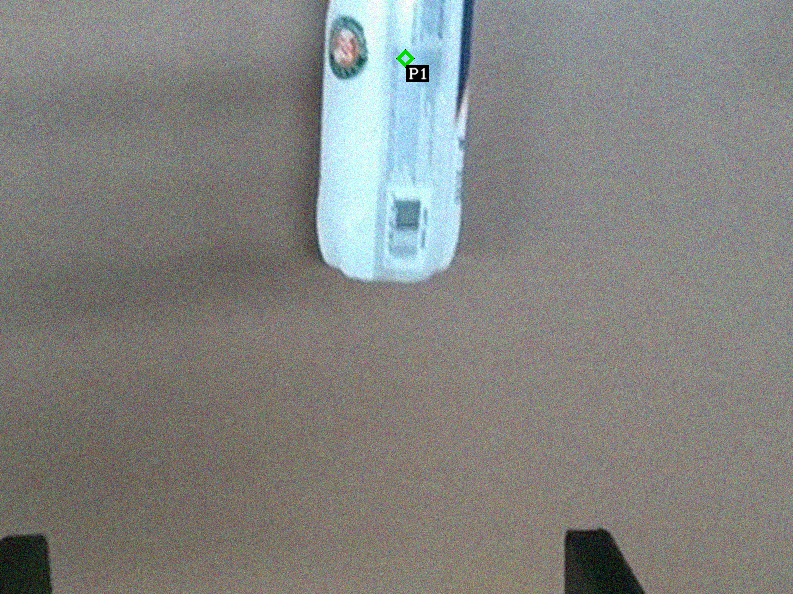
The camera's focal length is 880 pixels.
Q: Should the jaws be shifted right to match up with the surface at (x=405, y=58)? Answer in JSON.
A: {"estimate": true}
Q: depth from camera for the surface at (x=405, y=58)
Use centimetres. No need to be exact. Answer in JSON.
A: {"estimate_cm": 41}
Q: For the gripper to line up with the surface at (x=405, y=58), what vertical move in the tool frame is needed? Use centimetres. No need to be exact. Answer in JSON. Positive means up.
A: {"up_cm": 11}
